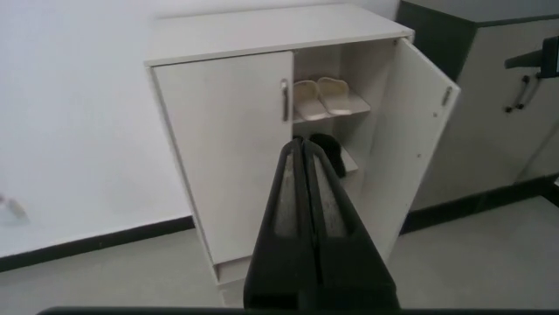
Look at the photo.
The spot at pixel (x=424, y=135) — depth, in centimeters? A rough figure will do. It's 58 cm away.
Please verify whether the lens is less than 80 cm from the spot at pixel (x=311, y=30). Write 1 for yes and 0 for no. 1
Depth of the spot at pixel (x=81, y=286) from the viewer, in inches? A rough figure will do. Around 39 in.
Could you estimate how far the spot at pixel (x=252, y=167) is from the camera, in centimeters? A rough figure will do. The camera is 66 cm from the spot at pixel (x=252, y=167).
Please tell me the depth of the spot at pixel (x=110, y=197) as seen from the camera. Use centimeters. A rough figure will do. It's 95 cm away.
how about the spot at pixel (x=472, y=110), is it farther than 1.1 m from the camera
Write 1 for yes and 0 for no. 0
